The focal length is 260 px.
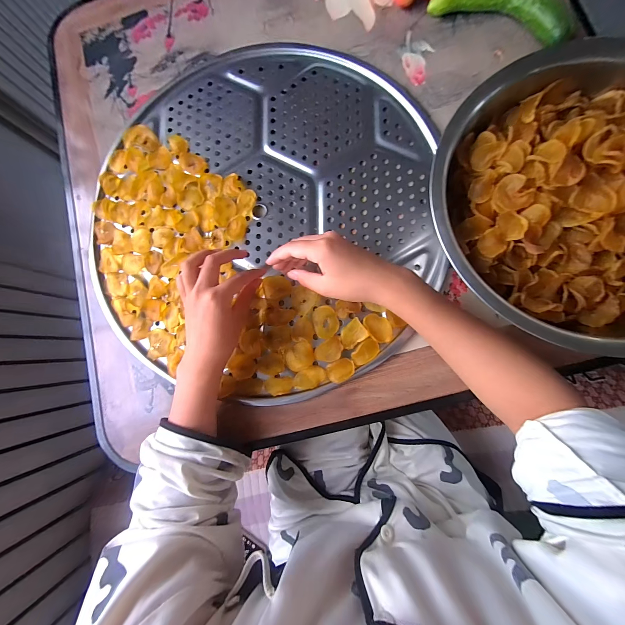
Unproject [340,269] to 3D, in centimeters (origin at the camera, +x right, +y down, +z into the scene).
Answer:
(2.8, -4.2, 26.4)

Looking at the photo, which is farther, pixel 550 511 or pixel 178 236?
pixel 178 236

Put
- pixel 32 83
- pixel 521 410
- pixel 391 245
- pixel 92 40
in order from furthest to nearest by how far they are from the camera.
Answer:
pixel 32 83 > pixel 92 40 > pixel 391 245 > pixel 521 410

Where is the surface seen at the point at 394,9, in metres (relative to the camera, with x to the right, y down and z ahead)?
(0.123, -0.454, 0.396)

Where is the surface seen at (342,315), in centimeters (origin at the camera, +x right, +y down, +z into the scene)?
(3.9, 0.4, 34.2)

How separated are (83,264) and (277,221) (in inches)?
11.98

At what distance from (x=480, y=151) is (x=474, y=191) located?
4.2 centimetres

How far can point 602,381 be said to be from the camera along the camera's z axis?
48.8 centimetres

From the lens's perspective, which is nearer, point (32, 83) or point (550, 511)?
point (550, 511)

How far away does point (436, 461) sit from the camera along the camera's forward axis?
1.283 feet

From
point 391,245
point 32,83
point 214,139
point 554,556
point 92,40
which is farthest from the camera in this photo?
point 32,83

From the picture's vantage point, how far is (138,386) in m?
0.369

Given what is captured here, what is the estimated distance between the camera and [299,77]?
395mm

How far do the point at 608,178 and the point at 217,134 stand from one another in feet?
1.548

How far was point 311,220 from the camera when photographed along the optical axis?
1.211ft

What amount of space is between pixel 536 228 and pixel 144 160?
51.3cm

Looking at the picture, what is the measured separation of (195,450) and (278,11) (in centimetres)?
64.8

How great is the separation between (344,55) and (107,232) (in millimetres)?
440

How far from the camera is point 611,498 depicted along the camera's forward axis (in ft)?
0.589

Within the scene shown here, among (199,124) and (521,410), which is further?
(199,124)

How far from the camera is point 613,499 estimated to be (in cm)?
17.8

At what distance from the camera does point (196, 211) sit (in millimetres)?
384

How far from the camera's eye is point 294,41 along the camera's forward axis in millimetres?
415
